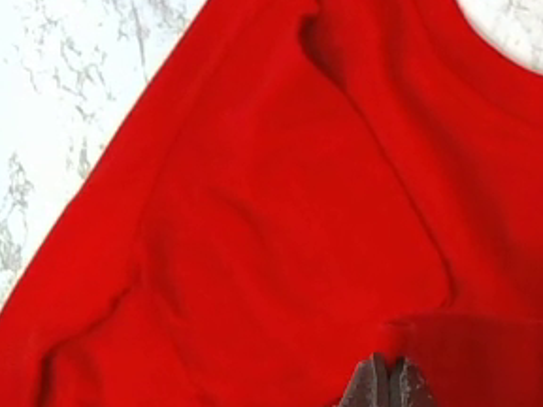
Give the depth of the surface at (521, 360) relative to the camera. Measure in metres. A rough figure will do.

Approximately 0.17m

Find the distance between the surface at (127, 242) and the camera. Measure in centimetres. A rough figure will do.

Approximately 46cm

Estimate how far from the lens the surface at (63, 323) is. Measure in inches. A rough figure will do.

Approximately 19in

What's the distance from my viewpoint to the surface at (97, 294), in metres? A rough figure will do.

Approximately 0.47m

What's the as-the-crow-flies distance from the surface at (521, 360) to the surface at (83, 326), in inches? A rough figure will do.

Approximately 14in

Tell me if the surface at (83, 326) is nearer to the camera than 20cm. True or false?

False

